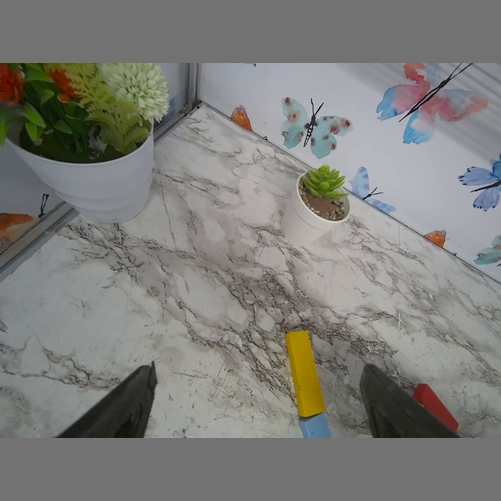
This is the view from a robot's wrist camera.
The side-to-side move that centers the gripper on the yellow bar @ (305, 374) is 2.6 in to the right.
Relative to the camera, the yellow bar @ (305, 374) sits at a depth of 10.6 in.
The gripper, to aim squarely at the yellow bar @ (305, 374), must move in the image down.
